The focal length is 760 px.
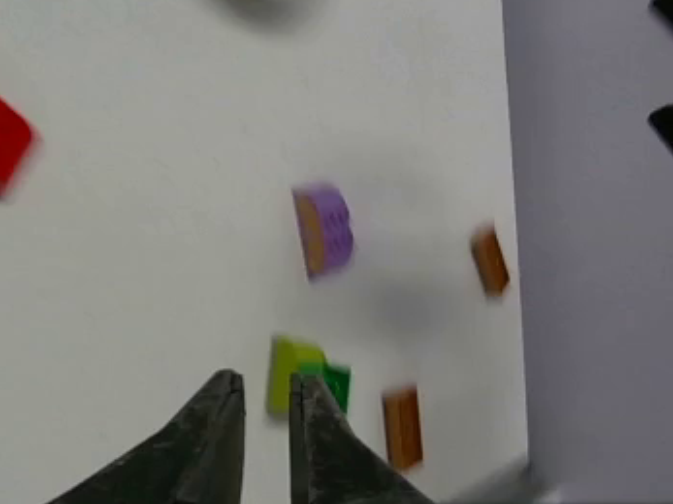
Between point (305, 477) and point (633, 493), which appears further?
point (633, 493)

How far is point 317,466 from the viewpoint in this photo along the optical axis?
0.306 ft

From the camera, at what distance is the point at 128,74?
406 millimetres

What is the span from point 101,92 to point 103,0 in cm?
4.8

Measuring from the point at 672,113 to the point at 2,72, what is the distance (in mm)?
303

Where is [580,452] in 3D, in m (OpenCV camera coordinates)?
(0.263, 0.217, 0.821)

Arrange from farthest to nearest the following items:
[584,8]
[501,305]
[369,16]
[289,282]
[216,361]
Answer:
[584,8]
[501,305]
[369,16]
[289,282]
[216,361]

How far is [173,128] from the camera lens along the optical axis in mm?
429

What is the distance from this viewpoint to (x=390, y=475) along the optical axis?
0.091 meters

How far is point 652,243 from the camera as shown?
2.541ft

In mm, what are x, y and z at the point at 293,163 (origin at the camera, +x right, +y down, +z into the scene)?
(-29, -58, 514)

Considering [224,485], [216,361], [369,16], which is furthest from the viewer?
[369,16]

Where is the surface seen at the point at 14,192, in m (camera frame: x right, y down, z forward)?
(-0.149, -0.027, 0.347)

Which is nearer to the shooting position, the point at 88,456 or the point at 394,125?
the point at 88,456

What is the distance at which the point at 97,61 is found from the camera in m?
0.391

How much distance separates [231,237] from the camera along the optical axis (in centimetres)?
46.2

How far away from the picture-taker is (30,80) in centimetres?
35.9

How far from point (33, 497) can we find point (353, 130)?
0.343 m

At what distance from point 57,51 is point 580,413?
2.159 ft

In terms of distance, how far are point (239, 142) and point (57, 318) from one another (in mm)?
167

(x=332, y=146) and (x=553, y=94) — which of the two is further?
(x=553, y=94)

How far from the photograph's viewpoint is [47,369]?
354 mm

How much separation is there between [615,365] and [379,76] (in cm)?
41.0
